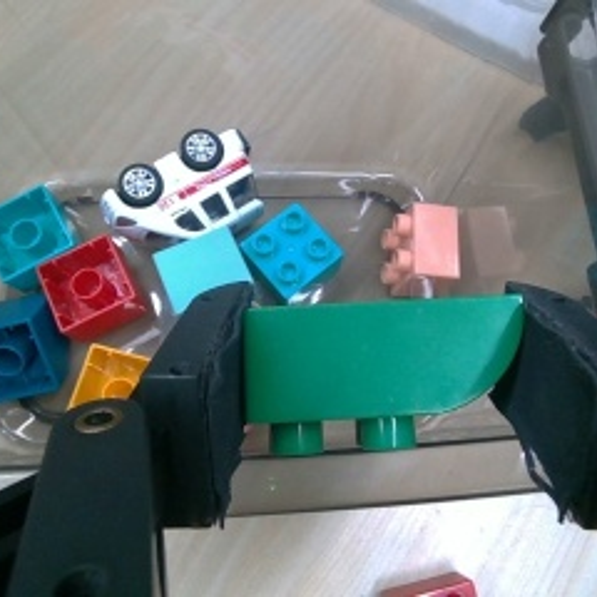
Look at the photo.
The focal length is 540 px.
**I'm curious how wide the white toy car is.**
I'd put it at 34 mm.

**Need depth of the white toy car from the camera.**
The depth is 211 mm.

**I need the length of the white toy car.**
It comes to about 60 mm.

